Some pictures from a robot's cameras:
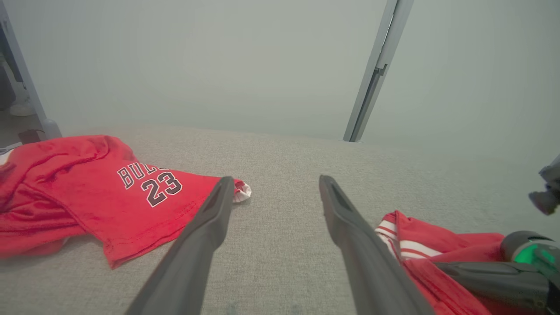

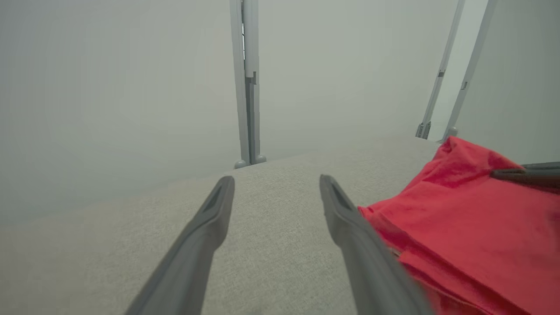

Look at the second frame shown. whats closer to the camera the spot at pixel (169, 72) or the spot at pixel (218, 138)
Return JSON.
{"value": "spot at pixel (169, 72)"}
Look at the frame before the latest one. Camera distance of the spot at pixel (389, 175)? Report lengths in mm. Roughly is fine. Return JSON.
{"value_mm": 339}
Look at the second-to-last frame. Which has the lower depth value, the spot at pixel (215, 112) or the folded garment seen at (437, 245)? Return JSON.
{"value": "folded garment seen at (437, 245)"}
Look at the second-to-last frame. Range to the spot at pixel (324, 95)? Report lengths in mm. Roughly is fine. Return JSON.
{"value_mm": 688}
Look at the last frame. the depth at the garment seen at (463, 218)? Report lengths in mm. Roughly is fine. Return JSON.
{"value_mm": 196}
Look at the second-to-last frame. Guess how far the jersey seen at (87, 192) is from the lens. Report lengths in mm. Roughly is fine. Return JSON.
{"value_mm": 191}
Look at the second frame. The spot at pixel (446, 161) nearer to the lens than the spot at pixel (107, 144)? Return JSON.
{"value": true}
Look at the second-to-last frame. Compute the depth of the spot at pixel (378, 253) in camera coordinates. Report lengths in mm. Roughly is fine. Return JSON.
{"value_mm": 64}
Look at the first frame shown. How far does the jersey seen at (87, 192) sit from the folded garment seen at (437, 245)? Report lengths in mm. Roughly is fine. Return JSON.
{"value_mm": 326}
